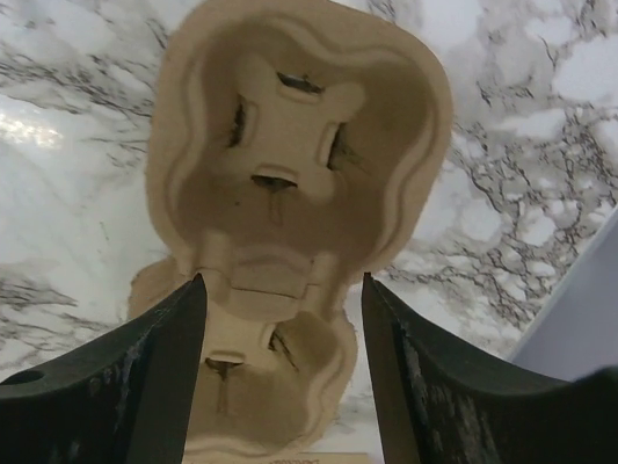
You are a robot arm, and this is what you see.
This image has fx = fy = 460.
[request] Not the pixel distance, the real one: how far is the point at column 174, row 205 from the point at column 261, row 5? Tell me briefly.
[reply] Roughly 7.6 cm in a straight line.
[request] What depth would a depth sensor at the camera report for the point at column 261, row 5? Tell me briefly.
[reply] Looks like 13.9 cm.
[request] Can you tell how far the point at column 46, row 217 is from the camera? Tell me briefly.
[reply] Depth: 22.4 cm.
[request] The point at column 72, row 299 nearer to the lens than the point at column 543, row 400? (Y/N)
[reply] N
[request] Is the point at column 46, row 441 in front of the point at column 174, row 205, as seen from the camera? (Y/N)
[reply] Y
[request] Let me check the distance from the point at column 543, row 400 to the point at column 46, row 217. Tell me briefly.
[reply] Estimated: 23.8 cm.
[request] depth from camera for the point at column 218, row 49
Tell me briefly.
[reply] 15.0 cm, roughly.
